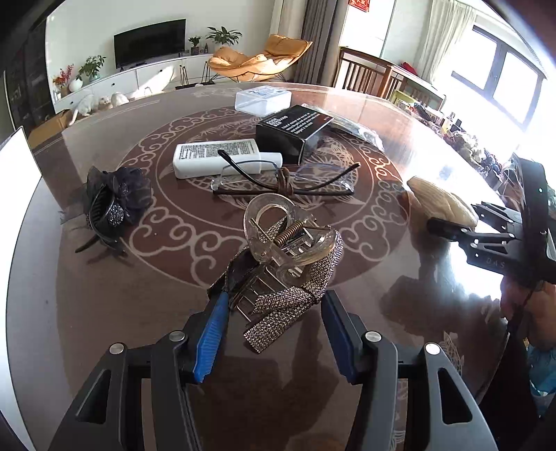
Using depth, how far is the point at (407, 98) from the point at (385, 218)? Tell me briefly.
About 245.5 cm apart.

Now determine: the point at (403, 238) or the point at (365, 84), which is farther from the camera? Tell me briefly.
The point at (365, 84).

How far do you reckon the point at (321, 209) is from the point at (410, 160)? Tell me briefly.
Best guess: 25.5 cm.

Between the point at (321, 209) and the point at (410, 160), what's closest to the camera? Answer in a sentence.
That's the point at (321, 209).

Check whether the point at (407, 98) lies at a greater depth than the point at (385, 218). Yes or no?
Yes.

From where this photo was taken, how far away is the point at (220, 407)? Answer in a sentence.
The camera is 9.0 cm from the point at (220, 407).

